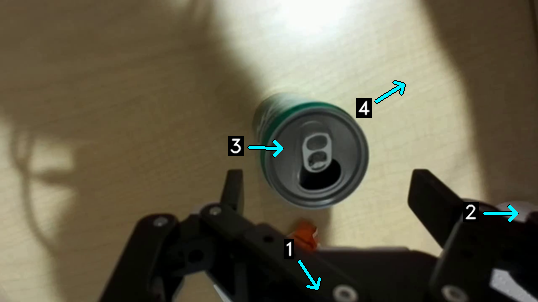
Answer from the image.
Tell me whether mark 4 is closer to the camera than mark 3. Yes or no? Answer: No
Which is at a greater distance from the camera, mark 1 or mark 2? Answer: mark 2
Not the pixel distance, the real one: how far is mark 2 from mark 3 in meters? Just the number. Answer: 0.261
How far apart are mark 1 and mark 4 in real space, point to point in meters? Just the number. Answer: 0.228
